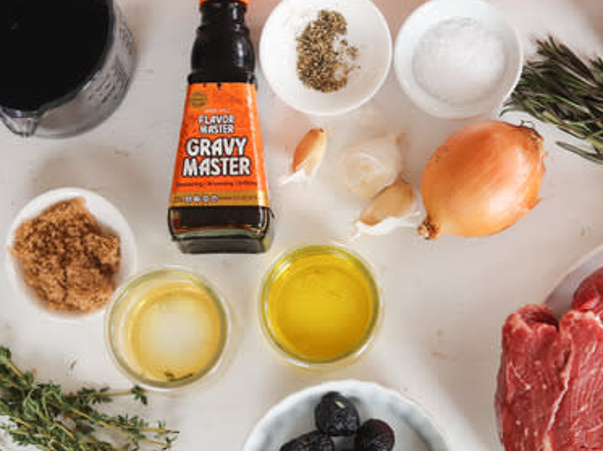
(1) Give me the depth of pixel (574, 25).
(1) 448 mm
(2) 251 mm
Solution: 1
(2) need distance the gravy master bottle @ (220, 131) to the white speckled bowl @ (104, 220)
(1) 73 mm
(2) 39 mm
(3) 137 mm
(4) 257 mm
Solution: 1
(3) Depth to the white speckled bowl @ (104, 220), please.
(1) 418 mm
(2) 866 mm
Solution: 1
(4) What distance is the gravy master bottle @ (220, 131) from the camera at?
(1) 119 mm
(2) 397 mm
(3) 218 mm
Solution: 2
